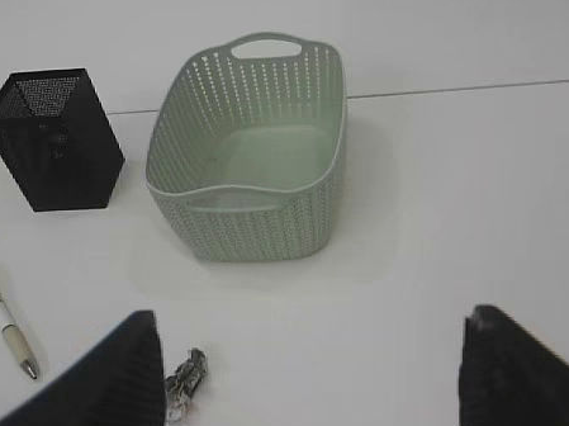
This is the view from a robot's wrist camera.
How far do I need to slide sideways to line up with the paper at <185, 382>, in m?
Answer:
Just about 0.081 m to the left.
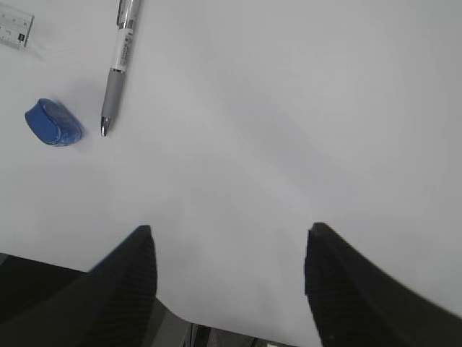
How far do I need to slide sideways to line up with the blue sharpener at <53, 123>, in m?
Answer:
Just about 0.129 m to the left.
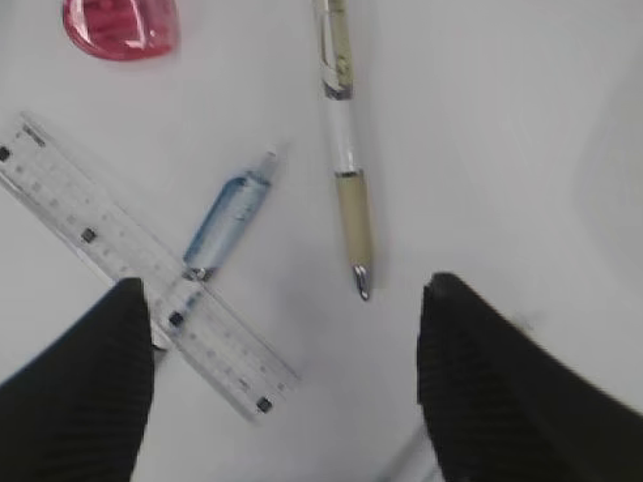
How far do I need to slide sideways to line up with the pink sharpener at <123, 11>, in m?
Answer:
Just about 0.059 m to the left.
